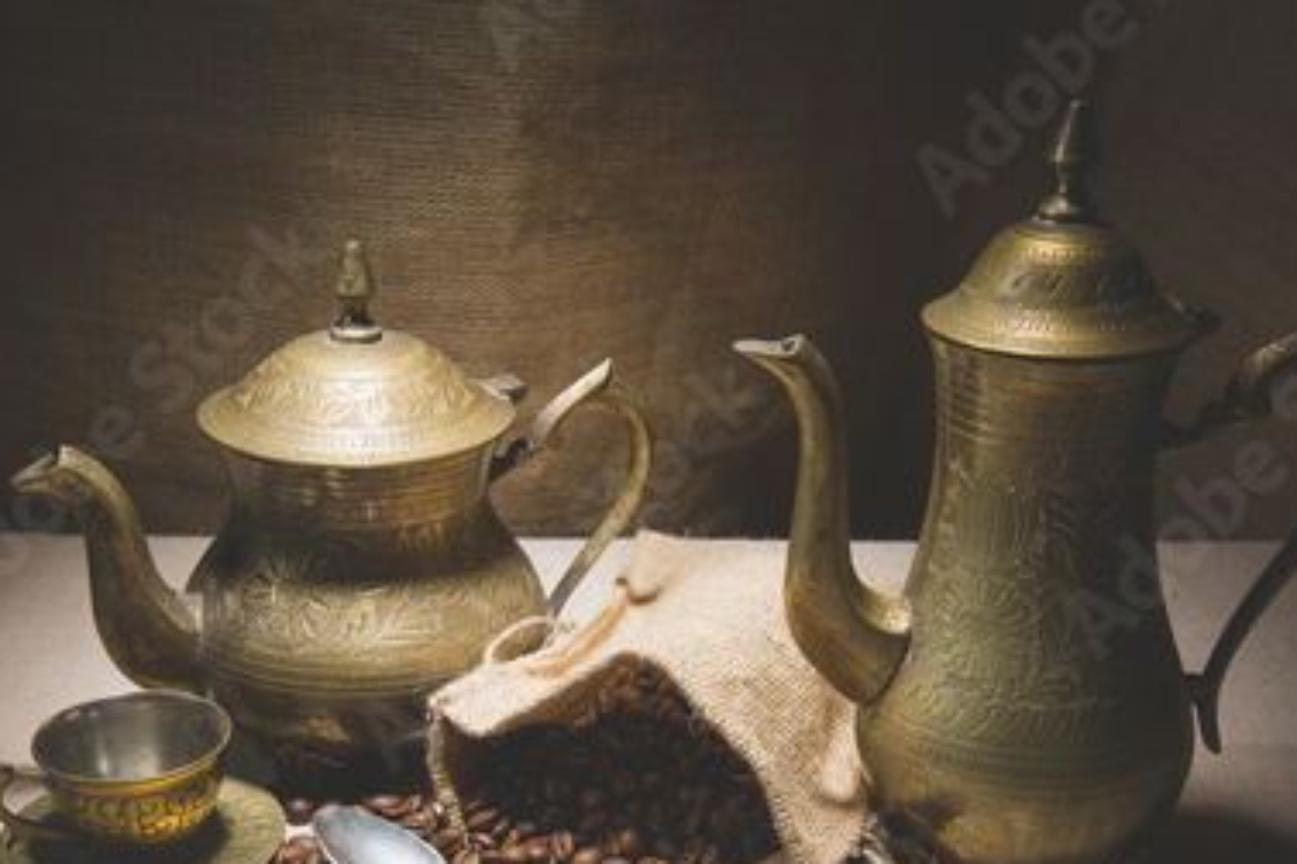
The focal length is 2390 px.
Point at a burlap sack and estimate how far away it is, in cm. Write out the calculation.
Location: (710, 672)
Endpoints: (504, 638), (854, 748)
Apparent size = sqrt((854 - 504)^2 + (748 - 638)^2) = 367 px
Real size ≈ 10.3 cm
Distance from the camera = focal length * real size / apparent size = 2390 * 10.3 / 367 = 67.1 cm
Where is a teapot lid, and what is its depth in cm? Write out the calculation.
Location: (356, 394)
Endpoints: (204, 401), (514, 390)
Apparent size = sqrt((514 - 204)^2 + (401 - 390)^2) = 310 px
Real size ≈ 8.7 cm
Distance from the camera = focal length * real size / apparent size = 2390 * 8.7 / 310 = 67.1 cm
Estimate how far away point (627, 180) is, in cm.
89.0
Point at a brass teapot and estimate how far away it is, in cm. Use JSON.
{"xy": [1033, 555], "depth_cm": 60.7}
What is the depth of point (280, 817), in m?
0.68
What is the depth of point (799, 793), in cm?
64.8
